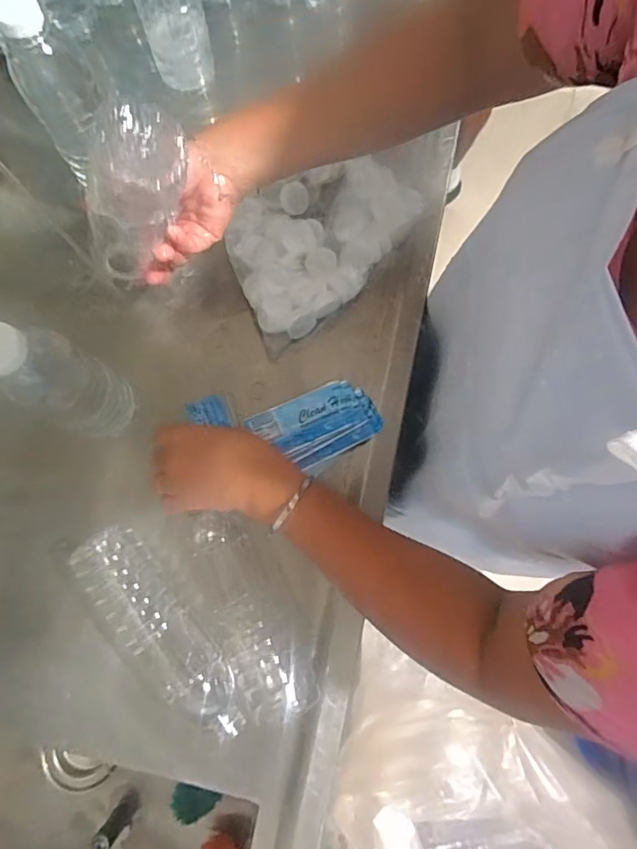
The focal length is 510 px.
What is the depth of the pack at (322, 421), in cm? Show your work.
Edges: (244, 425), (383, 419)
Physical span ≈ 13.7 cm
Span in pixels = sqrt((383 - 244)^2 + (425 - 419)^2) = 139 px
Distance = focal length * physical span / span in pixels = 510 * 13.7 / 139 = 50.3 cm
